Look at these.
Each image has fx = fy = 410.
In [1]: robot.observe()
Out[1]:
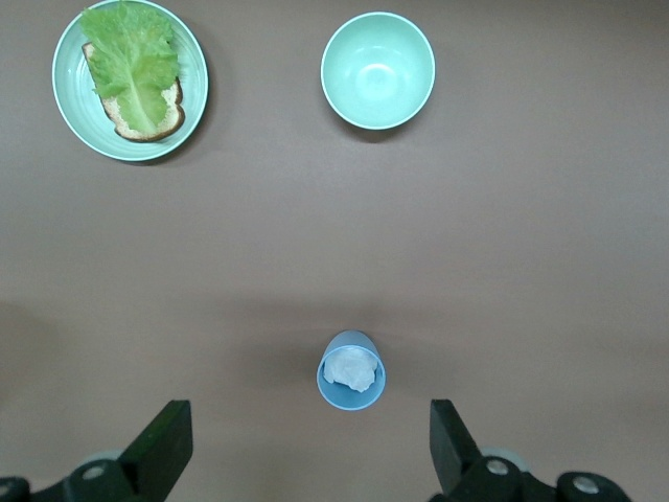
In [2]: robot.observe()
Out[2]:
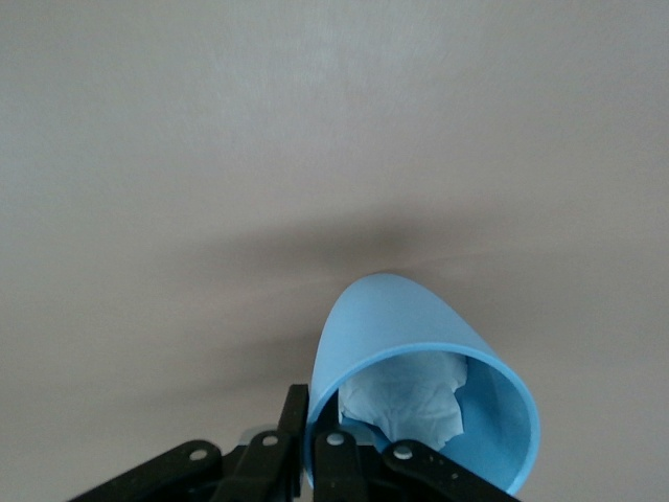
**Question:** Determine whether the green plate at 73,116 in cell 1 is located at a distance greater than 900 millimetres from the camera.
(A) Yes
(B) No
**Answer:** (B) No

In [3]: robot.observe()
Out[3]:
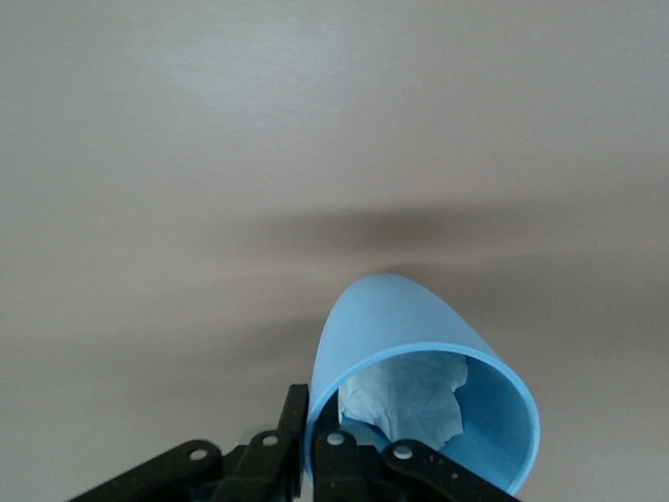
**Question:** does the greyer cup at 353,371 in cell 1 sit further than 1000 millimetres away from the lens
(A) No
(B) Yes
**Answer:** (A) No

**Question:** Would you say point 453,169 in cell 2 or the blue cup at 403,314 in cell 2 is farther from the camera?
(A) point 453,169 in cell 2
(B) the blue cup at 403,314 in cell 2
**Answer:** (A) point 453,169 in cell 2

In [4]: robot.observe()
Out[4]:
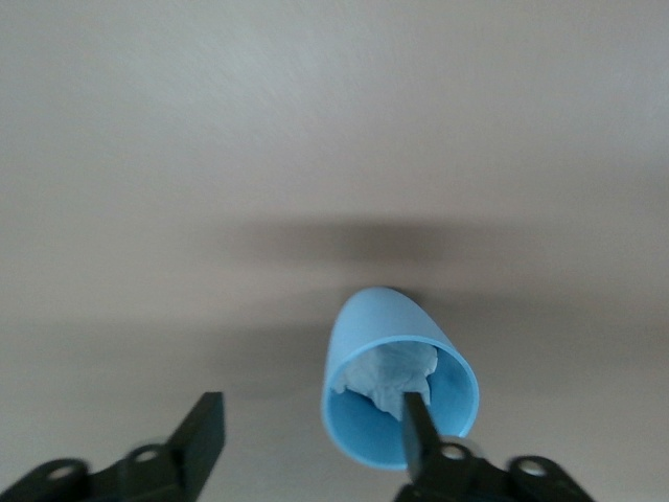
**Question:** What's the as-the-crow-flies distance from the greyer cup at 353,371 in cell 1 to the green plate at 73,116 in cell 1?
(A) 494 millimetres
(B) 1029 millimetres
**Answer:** (A) 494 millimetres

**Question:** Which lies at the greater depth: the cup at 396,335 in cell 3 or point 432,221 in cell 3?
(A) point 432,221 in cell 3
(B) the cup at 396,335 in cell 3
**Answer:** (A) point 432,221 in cell 3

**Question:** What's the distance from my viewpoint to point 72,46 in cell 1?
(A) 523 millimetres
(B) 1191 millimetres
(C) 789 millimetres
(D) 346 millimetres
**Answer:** (A) 523 millimetres

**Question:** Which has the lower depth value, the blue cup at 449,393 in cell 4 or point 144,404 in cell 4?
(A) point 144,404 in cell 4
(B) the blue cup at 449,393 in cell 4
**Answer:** (B) the blue cup at 449,393 in cell 4

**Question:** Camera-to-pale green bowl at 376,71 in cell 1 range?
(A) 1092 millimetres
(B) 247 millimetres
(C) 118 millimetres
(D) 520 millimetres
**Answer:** (D) 520 millimetres

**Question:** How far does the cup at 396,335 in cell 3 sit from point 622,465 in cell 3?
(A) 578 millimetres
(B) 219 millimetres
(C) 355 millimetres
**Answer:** (C) 355 millimetres

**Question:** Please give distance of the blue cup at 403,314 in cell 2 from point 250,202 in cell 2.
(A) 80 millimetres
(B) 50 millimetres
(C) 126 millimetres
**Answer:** (C) 126 millimetres

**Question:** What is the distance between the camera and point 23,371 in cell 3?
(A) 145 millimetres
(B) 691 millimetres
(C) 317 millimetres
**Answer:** (C) 317 millimetres

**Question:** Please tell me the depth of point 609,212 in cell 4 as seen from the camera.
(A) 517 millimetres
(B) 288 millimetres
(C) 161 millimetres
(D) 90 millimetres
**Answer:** (B) 288 millimetres

